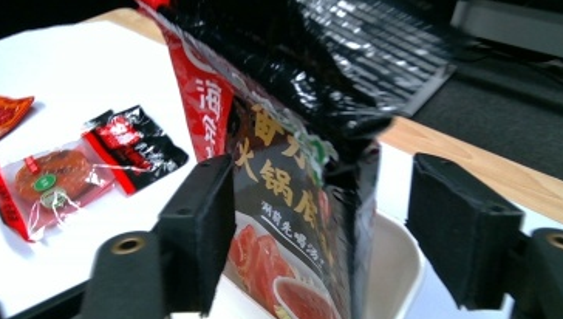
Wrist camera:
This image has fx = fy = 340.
which is nearer, the point at (109,192) or the pouch at pixel (291,172)
Tell me briefly. The pouch at pixel (291,172).
For my depth test, please say which of the point at (3,113) and the point at (272,192) is the farther object. Answer in a sentence. That's the point at (3,113).
am i right that the point at (433,285) is further from camera than the point at (245,277)
(Y/N) Y
How far into the scene is the point at (136,98), counting from the camera? Measure in centimeters. Tell me briefly. Somewhere near 41.8 centimeters.
Compute the depth of the point at (64,141) in camera coordinates. Measure in centimeters. Tell me briefly. Around 36.5 centimeters.
What distance separates the pouch at pixel (291,172) from the point at (272,192)? Measure in centimeters. Tell me briefly. Just about 1.9 centimeters.
The point at (433,285) and the point at (64,141): distance? Measure in centimeters. Tell me briefly. 38.1 centimeters or so.
